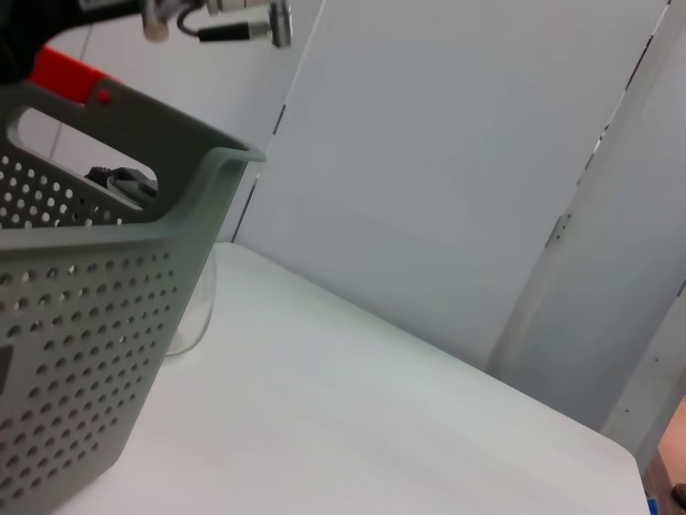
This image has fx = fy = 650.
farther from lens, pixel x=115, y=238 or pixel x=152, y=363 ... Pixel x=152, y=363.
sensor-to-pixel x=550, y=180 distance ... 82.8 cm.
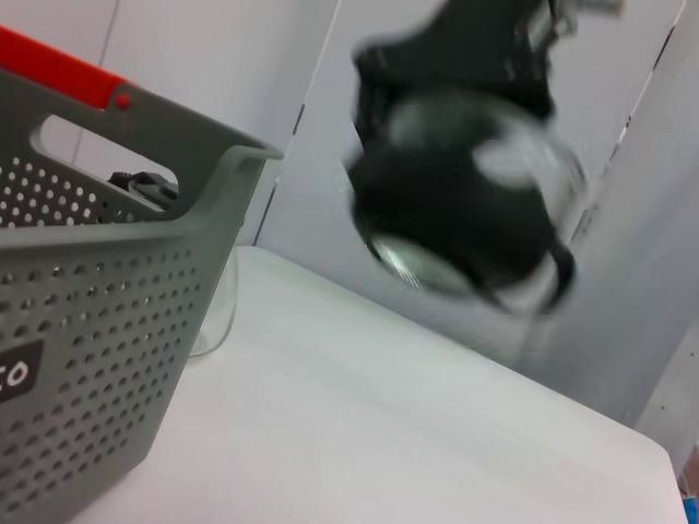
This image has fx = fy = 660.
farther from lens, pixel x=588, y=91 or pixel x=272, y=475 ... Pixel x=588, y=91.
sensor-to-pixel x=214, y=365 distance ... 53.0 cm.
